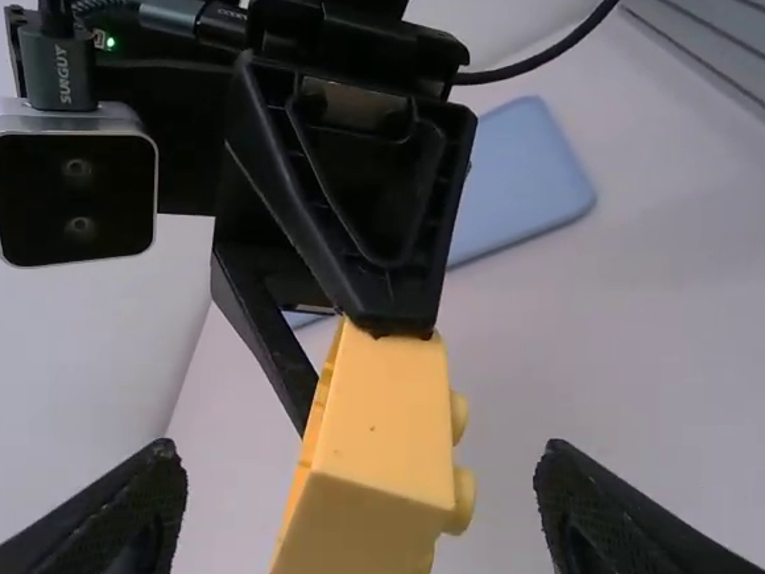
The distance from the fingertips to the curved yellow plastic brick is 1.4 in.
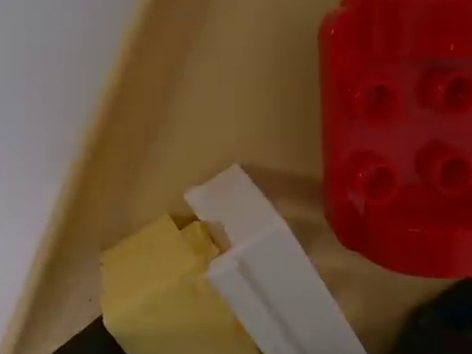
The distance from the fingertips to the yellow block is 0.9 in.
